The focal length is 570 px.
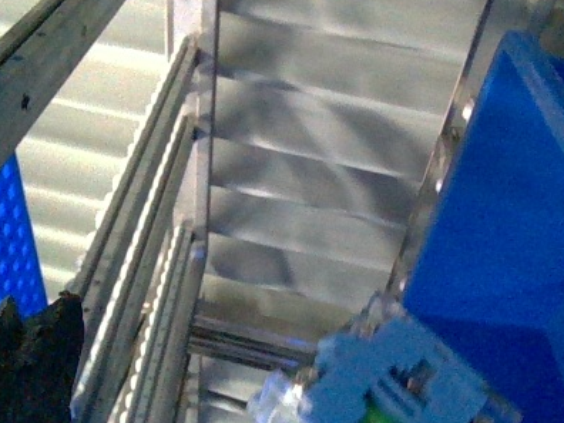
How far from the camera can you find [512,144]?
1.479 feet

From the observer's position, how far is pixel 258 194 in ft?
3.527

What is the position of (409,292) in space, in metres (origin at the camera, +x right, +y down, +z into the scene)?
(0.131, 0.083, 0.584)

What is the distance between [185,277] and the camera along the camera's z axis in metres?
1.054

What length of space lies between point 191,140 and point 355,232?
35.7cm

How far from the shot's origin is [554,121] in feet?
1.027

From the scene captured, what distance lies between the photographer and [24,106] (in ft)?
1.091

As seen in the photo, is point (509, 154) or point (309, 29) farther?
point (309, 29)

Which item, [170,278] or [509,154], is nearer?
[509,154]

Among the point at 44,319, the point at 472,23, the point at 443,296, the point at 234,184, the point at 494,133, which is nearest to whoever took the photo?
the point at 44,319

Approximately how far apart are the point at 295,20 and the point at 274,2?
0.044 meters

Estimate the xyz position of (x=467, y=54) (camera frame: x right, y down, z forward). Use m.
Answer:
(0.292, -0.247, 0.876)

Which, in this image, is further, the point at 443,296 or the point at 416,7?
the point at 416,7

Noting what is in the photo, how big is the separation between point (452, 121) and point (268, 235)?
1.347 feet

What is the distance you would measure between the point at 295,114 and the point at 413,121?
0.664 ft

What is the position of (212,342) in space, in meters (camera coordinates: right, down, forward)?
(-0.122, 0.233, 1.020)

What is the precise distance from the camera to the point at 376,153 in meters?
0.996

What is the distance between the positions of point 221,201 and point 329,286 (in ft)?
0.924

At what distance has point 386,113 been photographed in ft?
3.136

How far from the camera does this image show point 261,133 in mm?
1007

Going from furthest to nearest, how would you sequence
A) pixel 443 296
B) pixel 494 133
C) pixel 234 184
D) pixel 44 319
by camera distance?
1. pixel 234 184
2. pixel 443 296
3. pixel 494 133
4. pixel 44 319

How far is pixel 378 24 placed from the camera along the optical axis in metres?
0.882

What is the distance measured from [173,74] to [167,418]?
1.731 ft
